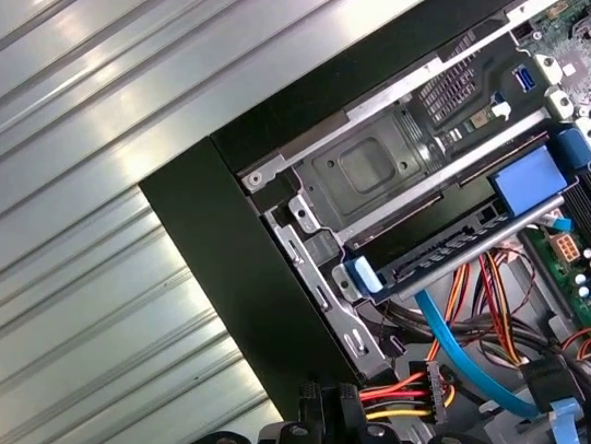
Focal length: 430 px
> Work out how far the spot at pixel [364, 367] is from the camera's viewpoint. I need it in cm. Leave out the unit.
17.8
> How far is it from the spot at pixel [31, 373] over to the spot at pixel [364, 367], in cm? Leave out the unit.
31.8
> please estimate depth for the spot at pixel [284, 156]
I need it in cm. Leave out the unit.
18.0
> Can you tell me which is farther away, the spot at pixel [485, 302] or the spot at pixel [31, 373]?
spot at pixel [31, 373]
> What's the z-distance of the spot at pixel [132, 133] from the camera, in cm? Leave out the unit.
35.9
